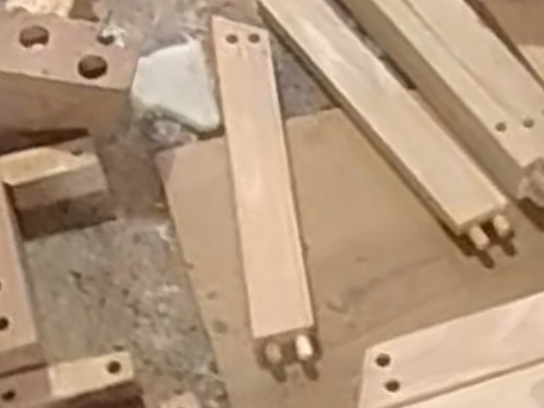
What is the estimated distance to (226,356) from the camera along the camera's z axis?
2.630 feet

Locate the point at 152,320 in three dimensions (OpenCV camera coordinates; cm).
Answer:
(-8.4, 8.3, 82.0)

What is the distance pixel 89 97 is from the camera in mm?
834

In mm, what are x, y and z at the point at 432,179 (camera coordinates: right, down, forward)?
(121, -19, 855)

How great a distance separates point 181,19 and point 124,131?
11.4 centimetres

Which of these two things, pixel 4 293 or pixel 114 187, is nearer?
pixel 4 293

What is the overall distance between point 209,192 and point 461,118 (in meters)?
0.20

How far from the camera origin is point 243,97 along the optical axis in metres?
0.90

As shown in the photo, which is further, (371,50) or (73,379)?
(371,50)

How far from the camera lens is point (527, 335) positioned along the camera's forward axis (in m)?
0.71

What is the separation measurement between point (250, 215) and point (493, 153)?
0.19 m

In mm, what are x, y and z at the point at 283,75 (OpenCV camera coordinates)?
(10, -103, 925)

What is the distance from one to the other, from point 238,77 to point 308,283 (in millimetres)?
182

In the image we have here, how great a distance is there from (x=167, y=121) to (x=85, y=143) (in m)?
0.07

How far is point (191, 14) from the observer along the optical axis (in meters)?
0.94

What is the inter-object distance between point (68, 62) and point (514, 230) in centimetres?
34.6

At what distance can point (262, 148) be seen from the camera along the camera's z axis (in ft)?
2.85

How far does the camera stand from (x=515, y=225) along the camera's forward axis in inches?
33.55

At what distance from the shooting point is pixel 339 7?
933 millimetres

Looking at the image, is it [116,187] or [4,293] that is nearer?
[4,293]

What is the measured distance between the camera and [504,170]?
2.773 ft
